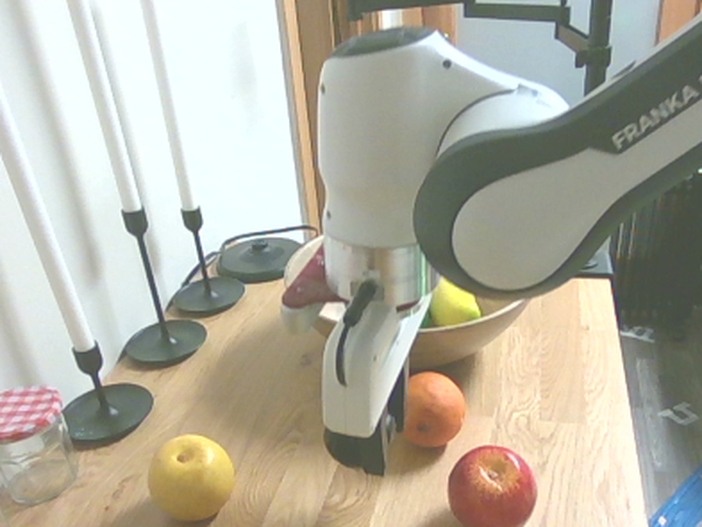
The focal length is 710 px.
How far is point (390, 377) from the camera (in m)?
0.529
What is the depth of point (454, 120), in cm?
45.3
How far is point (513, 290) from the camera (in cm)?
38.6
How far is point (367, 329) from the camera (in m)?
0.482
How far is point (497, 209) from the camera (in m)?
0.361
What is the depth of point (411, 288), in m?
0.501
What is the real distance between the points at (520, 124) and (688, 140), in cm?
8.4
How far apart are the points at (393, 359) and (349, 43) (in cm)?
22.5
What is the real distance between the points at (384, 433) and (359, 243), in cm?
17.2
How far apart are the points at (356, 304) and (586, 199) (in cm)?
17.7
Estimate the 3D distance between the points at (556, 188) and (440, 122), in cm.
12.2
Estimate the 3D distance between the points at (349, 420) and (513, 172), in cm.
21.6
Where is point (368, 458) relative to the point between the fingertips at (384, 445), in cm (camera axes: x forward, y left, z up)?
-3.0, 1.4, -0.5
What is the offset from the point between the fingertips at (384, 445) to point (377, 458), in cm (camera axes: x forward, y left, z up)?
-3.4, 0.6, -0.4
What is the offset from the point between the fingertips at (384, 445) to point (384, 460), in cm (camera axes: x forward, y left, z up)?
-3.5, 0.0, -0.5
